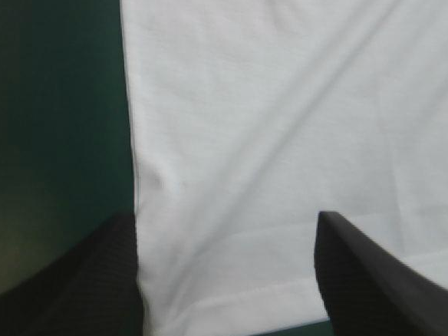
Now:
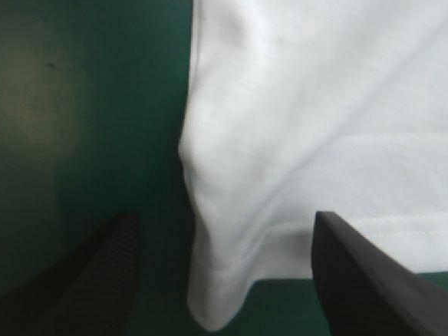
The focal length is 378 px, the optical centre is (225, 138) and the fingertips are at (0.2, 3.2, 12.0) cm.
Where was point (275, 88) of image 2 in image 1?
[183, 210]
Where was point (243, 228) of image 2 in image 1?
[169, 297]
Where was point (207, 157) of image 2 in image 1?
[145, 256]
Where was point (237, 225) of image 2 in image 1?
[165, 294]
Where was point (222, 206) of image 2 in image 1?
[155, 284]
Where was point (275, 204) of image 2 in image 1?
[189, 280]
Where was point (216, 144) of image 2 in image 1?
[151, 248]
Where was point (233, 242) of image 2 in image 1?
[165, 308]
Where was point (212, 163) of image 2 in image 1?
[148, 259]
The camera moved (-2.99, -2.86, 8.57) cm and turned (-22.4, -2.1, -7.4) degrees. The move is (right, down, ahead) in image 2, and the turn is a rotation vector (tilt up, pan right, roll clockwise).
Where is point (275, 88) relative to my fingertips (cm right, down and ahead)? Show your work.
Match in image 1: (183, 210)
Lens distortion: small
With the camera's turn undone = (183, 210) rotated by (22.4, 2.1, 7.4) degrees = (198, 56)
Parallax in x = 198 - 275 = -77 px
Pixels from centre = 198 - 225 = -27 px
Depth = (focal length * move right - pixels from centre * move ahead) / parallax = (378 * (-2.99) - (-27) * 8.57) / (-77) = (-1130.22 - (-231.39)) / (-77) = -898.83 / (-77) = 11.7 cm
Right of the camera = (x - centre x) * depth / focal length = (275 - 225) * 11.7 / 378 = 1.5 cm
Down from the camera = (y - centre y) * depth / focal length = (88 - 138) * 11.7 / 378 = -1.5 cm
From the fingertips = (right, down, depth) - fingertips = (1.5, -1.5, 11.7) - (0.2, 3.2, 12.0) = (1.3, -4.7, -0.3) cm
Would the fingertips close on that exact spot? no
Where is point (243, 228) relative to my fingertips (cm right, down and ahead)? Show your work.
Match in image 1: (169, 297)
Lens distortion: small
With the camera's turn undone = (169, 297) rotated by (22.4, 2.1, 7.4) degrees = (178, 134)
Parallax in y = 134 - 228 = -94 px
Pixels from centre = 134 - 138 = -4 px
Depth = (focal length * move down - pixels from centre * move ahead) / parallax = (378 * (-2.86) - (-4) * 8.57) / (-94) = (-1081.08 - (-34.28)) / (-94) = -1046.8 / (-94) = 11.1 cm
Right of the camera = (x - centre x) * depth / focal length = (243 - 225) * 11.1 / 378 = 0.5 cm
Down from the camera = (y - centre y) * depth / focal length = (228 - 138) * 11.1 / 378 = 2.6 cm
From the fingertips = (right, down, depth) - fingertips = (0.5, 2.6, 11.1) - (0.2, 3.2, 12.0) = (0.3, -0.6, -0.9) cm
Would the fingertips close on that exact spot? yes
